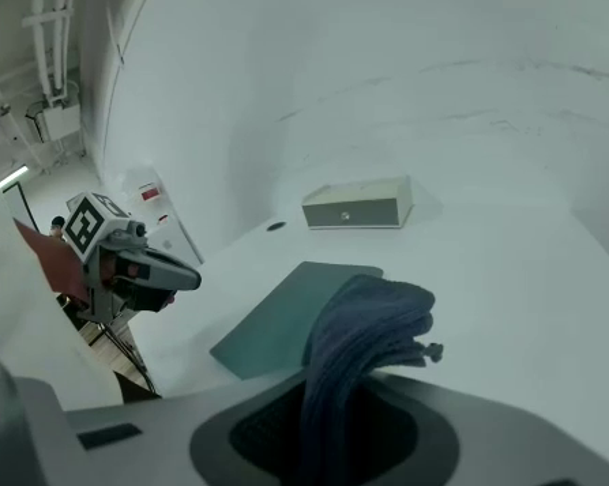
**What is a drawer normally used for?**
It's used for storing small items out of sight.

**Looking at this photo, is the spot at (x=168, y=271) farther from the camera than the spot at (x=217, y=228)? Reply YES or NO.**
NO

**Can you tell how far the spot at (x=296, y=132) is from the camera, in millimetres? Digits only.**
556

**Is the distance from the camera to the spot at (x=341, y=215) smaller than the distance from the camera to the cloth seen at (x=361, y=328)? Reply YES or NO.**
NO

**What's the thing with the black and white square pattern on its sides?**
A cube with fiducial markers

**whether the spot at (x=341, y=354) is farther from the viewer than the spot at (x=412, y=135)
Reply YES or NO.**
NO

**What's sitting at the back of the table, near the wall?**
A small box with a knob

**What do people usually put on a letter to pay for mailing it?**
A postage stamp

